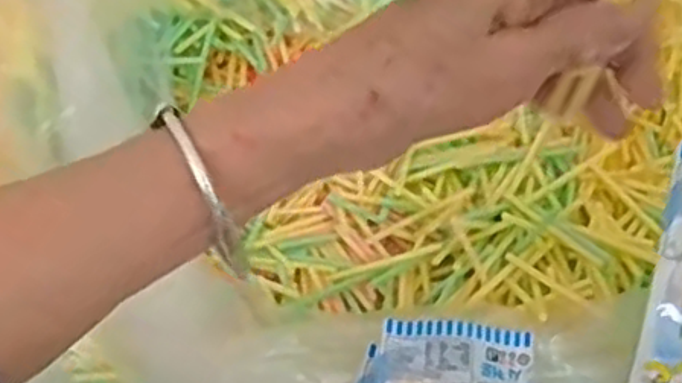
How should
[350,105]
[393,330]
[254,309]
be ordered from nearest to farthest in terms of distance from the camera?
[350,105]
[393,330]
[254,309]

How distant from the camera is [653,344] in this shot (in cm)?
31.8

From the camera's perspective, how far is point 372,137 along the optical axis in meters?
0.278

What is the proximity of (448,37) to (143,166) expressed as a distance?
0.102 meters

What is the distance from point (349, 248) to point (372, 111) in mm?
206

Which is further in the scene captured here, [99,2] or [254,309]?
[99,2]

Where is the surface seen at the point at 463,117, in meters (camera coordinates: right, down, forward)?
(0.040, -0.024, 0.284)

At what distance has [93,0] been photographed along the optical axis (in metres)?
0.473

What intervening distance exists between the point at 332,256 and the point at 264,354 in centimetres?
9.1

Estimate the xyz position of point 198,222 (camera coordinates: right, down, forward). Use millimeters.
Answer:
(-46, 10, 292)

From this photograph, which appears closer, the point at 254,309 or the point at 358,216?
the point at 254,309

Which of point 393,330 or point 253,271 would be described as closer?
point 393,330

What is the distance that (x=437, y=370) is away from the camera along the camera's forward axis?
362 millimetres

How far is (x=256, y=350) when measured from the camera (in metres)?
0.390

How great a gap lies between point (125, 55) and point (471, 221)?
8.02 inches

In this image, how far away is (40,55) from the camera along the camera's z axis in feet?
1.524

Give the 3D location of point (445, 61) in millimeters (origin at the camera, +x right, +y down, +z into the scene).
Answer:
(32, -40, 272)

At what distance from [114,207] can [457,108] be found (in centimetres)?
11.1

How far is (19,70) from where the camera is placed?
464 mm

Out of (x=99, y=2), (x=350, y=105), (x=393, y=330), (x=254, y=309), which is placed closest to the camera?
(x=350, y=105)

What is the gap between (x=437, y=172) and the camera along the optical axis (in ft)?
1.603

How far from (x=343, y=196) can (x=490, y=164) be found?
82 millimetres

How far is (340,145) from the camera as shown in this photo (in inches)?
10.98
